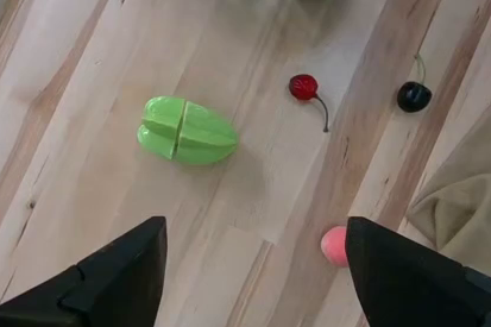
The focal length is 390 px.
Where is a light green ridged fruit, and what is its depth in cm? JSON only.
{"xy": [186, 132], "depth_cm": 29.0}
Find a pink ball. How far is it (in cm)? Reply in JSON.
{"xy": [334, 239], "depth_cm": 30.7}
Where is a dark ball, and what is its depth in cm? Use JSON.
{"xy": [413, 96], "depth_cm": 31.1}
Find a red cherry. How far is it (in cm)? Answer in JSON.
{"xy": [302, 87], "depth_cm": 31.6}
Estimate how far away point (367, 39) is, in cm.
33.1
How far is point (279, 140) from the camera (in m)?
0.329
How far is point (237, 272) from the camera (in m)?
0.325
